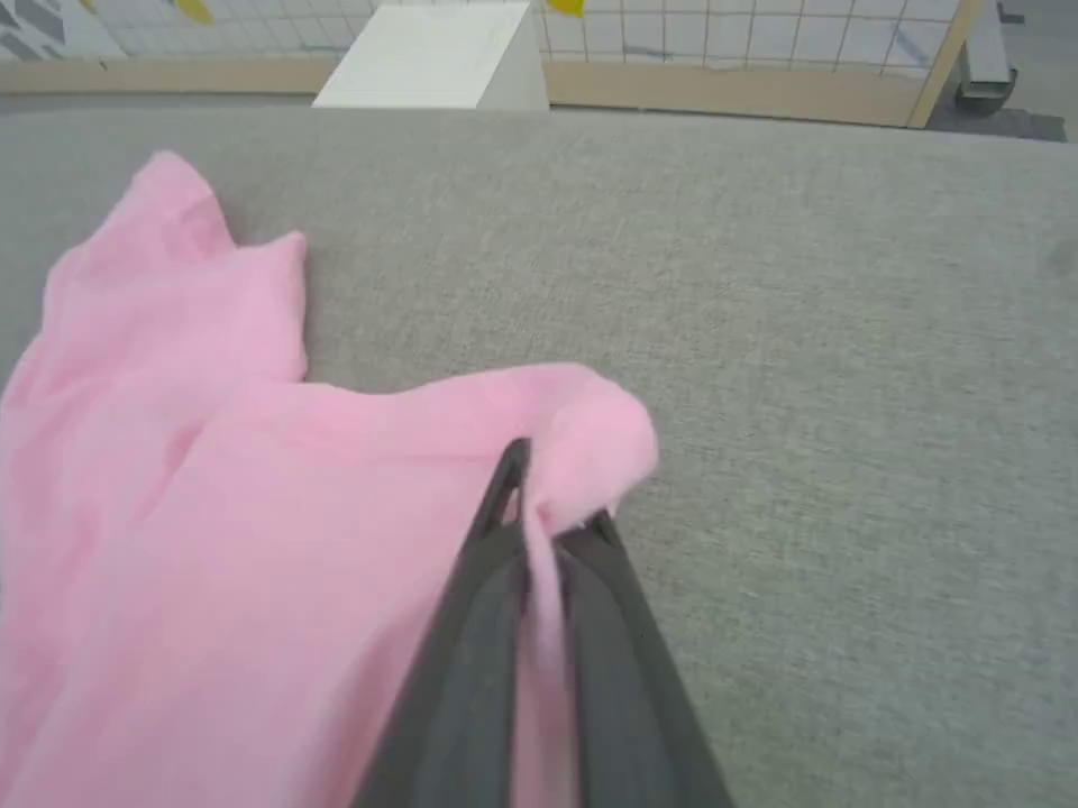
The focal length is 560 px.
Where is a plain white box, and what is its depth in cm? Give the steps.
Location: (432, 56)
Edge pixels: (344, 56), (540, 56)
Apparent span = 540 - 344 = 196 px
Real span ≈ 25.2 cm
Distance from the camera = focal length × real span / apparent span = 560 × 25.2 / 196 = 72.0 cm
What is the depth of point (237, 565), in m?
0.141
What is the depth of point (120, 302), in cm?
20.0
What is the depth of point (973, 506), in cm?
14.0
